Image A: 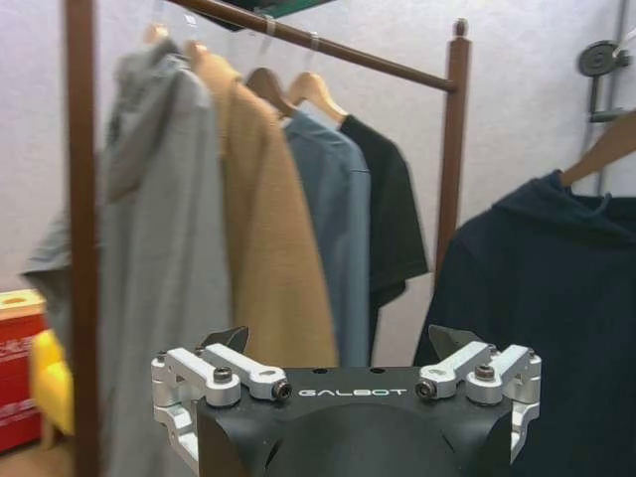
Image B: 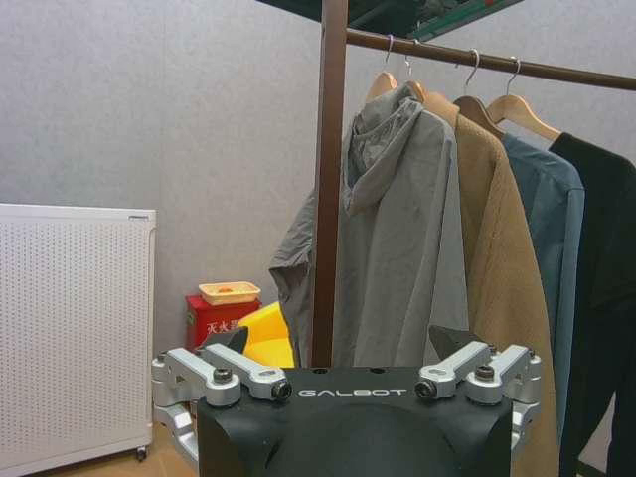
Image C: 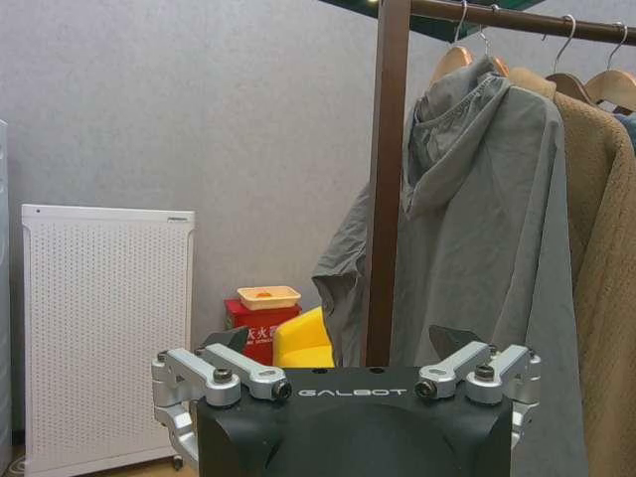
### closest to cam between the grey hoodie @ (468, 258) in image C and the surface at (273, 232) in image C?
The grey hoodie @ (468, 258) in image C.

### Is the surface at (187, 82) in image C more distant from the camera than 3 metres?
No.

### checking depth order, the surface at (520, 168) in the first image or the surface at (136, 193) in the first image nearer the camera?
The surface at (136, 193) in the first image.

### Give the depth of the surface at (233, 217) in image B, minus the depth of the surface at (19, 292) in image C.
0.56 metres.

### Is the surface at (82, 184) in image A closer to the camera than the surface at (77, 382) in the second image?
Yes.

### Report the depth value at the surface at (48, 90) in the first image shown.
1.74 metres.

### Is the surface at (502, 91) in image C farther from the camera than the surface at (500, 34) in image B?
No.

